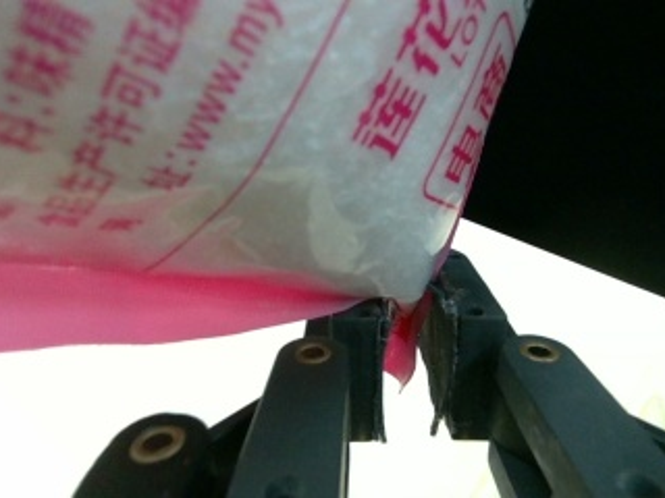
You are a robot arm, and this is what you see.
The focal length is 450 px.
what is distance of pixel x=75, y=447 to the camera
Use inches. Estimated at 6.5 in.
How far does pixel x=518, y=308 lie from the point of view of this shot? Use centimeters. Somewhere near 26.2 cm.
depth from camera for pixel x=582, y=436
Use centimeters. I'd estimate 5.2 cm.
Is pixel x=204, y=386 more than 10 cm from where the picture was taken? yes
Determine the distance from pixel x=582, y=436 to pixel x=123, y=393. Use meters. approx 0.179 m
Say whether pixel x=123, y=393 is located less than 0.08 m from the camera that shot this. no
